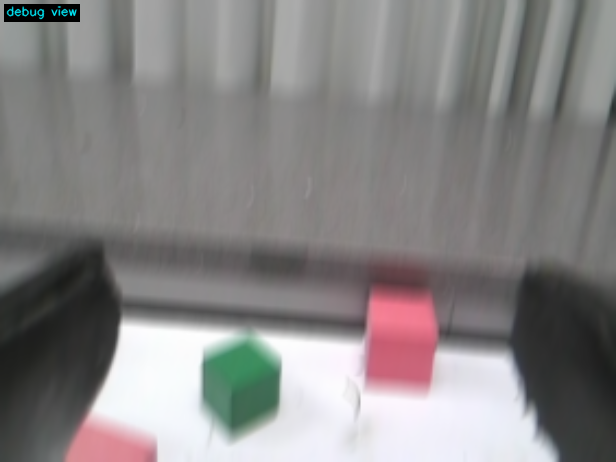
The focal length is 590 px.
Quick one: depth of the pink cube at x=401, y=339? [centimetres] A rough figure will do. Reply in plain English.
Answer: 52 cm.
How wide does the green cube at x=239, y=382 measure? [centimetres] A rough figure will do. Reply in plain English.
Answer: Around 8 cm, I'd say.
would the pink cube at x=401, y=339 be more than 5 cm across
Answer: Yes.
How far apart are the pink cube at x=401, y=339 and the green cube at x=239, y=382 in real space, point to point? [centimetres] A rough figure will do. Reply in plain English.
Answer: 15 cm
